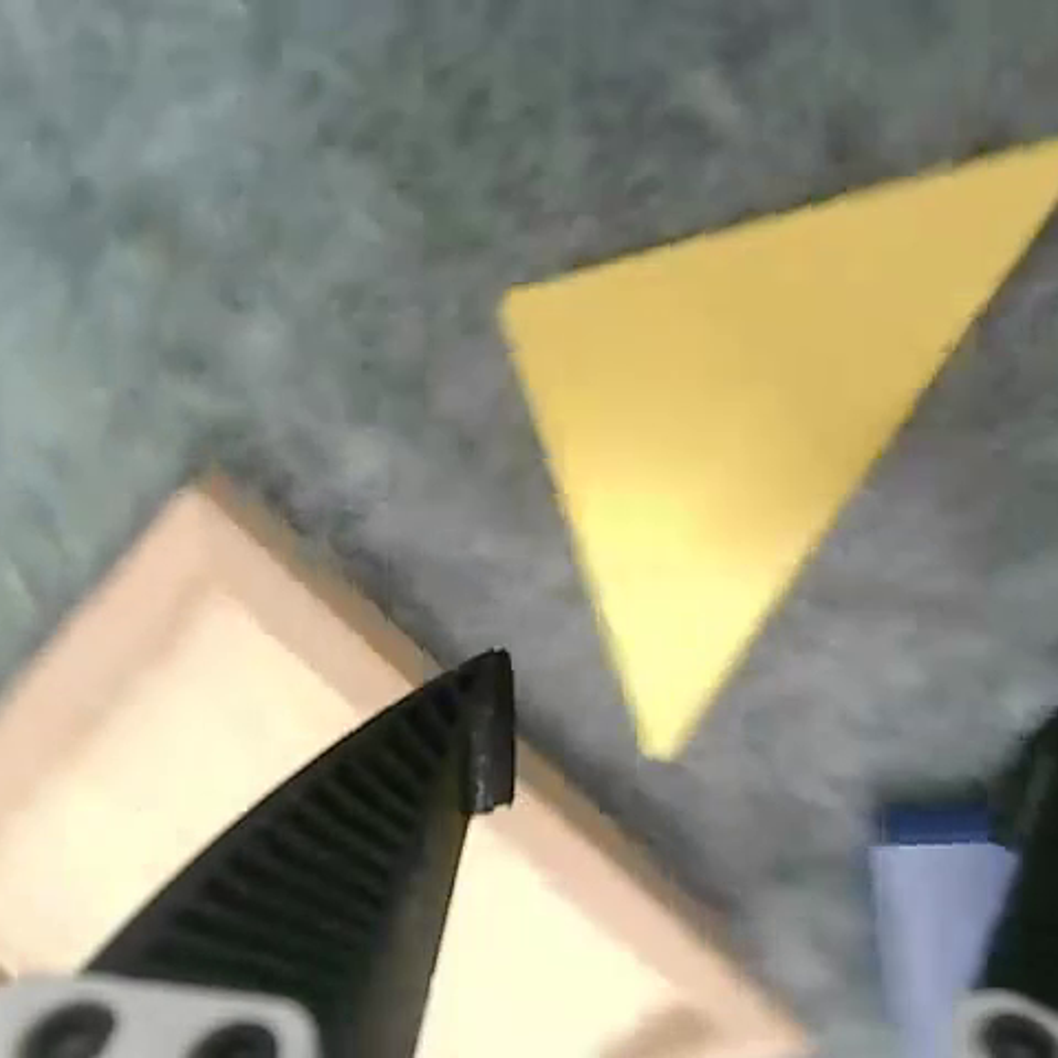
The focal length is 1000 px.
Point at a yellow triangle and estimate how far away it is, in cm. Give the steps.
Location: (719, 380)
Edges: (610, 264), (880, 451)
Size in the image = sqrt((880 - 610)**2 + (451 - 264)**2) = 328 px
Real size ~ 3.9 cm
Distance from the camera = focal length * real size / size in the image = 1000 * 3.9 / 328 = 11.9 cm
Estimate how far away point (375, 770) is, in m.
0.102
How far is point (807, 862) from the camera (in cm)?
15.4
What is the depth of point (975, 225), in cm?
11.0
